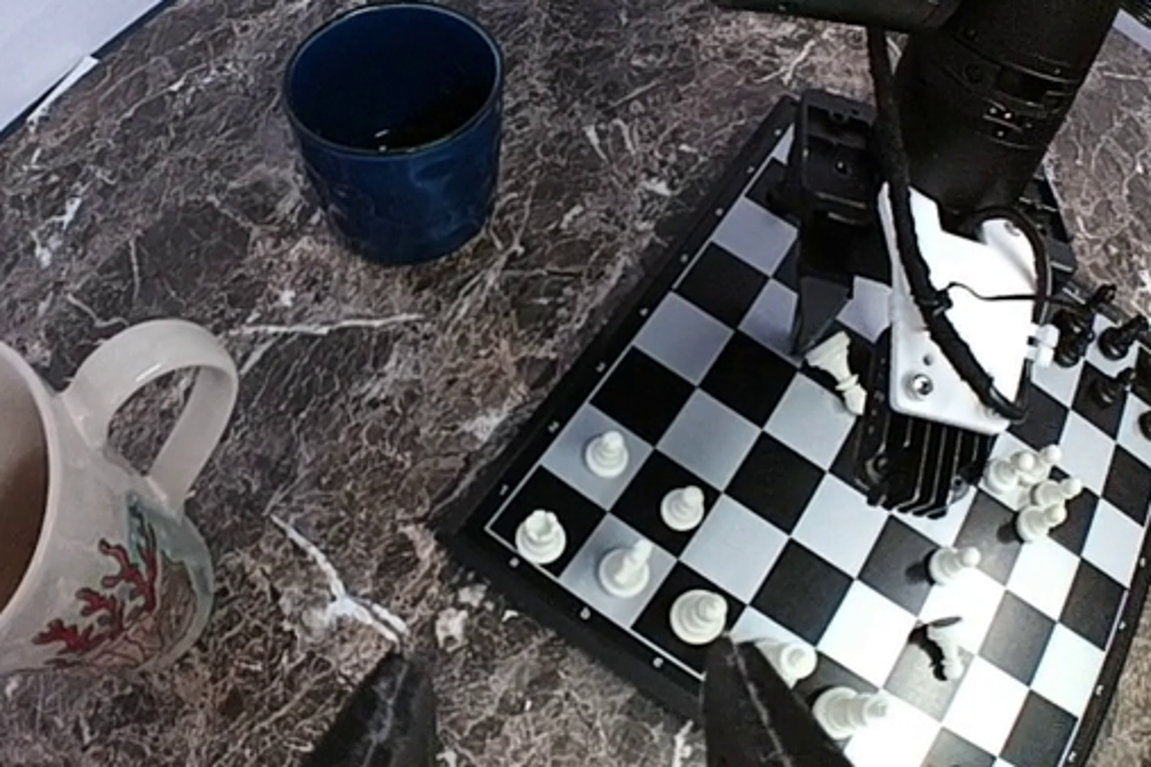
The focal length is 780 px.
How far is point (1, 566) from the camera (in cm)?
21.9
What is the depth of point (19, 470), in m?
0.222
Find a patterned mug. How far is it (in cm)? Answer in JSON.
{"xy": [10, 545], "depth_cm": 22.6}
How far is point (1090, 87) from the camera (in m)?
0.448
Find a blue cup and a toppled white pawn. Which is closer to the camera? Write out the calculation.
Blue cup: pixel (393, 87), depth ≈ 34.8 cm
Toppled white pawn: pixel (539, 534), depth ≈ 26.7 cm
Depths: 26.7 < 34.8
Closer: toppled white pawn
